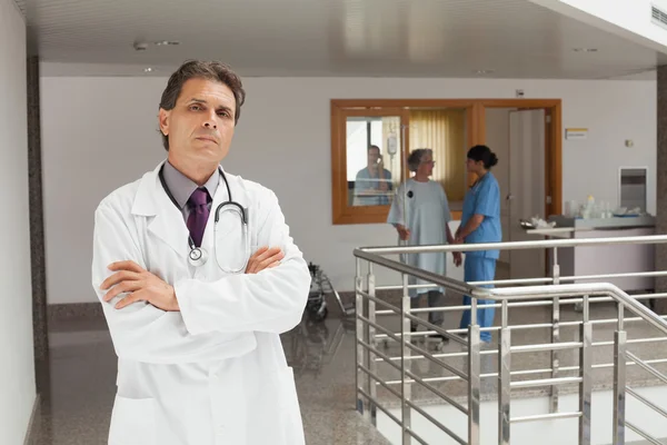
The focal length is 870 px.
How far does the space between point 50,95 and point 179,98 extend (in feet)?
22.7

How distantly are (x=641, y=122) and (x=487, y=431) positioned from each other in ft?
18.7

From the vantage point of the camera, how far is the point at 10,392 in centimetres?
387

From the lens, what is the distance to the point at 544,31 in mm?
5996

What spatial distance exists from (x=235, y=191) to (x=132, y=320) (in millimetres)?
375

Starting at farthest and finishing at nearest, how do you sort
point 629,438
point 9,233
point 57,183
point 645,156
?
point 645,156, point 57,183, point 629,438, point 9,233

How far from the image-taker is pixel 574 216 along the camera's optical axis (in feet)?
29.0

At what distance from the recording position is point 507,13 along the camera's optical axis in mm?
5234

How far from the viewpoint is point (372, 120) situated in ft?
29.5

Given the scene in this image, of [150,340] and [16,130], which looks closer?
[150,340]

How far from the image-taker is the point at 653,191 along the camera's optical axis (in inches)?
399

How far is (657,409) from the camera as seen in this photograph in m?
4.17

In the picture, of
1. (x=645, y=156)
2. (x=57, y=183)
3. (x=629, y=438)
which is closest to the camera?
(x=629, y=438)

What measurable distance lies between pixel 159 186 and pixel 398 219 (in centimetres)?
521

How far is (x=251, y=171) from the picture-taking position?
8867 millimetres

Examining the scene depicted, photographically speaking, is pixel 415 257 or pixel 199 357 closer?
pixel 199 357

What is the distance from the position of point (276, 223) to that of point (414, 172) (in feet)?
16.8

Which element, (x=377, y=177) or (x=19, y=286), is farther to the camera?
(x=377, y=177)

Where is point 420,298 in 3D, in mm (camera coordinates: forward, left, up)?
(8062, -812, -709)

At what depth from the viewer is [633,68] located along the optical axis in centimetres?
854

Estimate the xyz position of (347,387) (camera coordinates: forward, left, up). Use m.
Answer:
(5.44, -0.09, -1.04)

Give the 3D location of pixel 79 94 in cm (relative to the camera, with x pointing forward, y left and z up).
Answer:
(840, 246, 124)

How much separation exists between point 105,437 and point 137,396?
280cm
